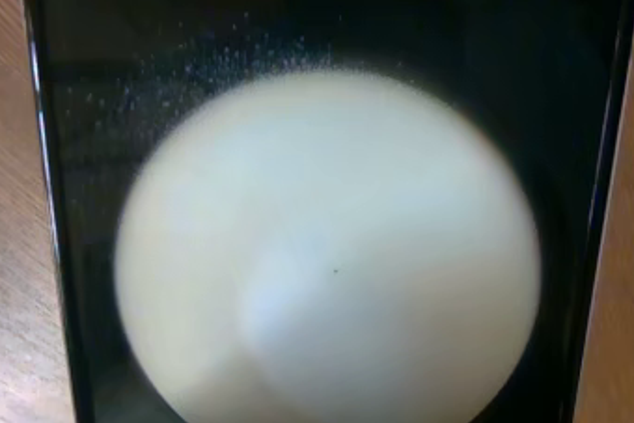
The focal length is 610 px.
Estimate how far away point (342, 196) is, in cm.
7.6
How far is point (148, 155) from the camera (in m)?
0.075
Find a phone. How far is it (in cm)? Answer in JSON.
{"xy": [468, 32], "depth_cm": 7.1}
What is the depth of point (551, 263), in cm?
7.9
